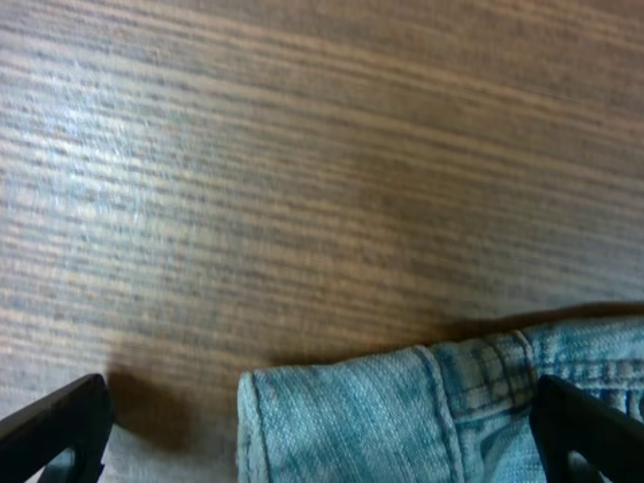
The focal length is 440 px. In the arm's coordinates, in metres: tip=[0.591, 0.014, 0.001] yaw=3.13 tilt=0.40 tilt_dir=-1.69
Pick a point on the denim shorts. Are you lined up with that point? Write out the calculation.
Denim shorts: at (411, 415)
Where the gripper would land: (319, 396)
Error right in the picture ~ 0.020 m
Error up in the picture ~ -0.004 m
Picture right, in the arm's axes = (cos(yaw), sin(yaw)) = (cos(3.13), sin(3.13)) = (-1.000, 0.012)
Picture up, in the arm's axes = (-sin(yaw), cos(yaw)) = (-0.012, -1.000)
Move = error right * picture right + error up * picture up = 0.020 * (-1.000, 0.012) + (-0.004) * (-0.012, -1.000) = (-0.020, 0.004) m
New position = tip + move = (0.591, 0.014) + (-0.020, 0.004) = (0.571, 0.018) m
Length of the move = sqrt((-0.020)**2 + 0.004**2) = 0.02040 m
Lined up (within 0.02 m)? 0.02040 >= 0.02, so no
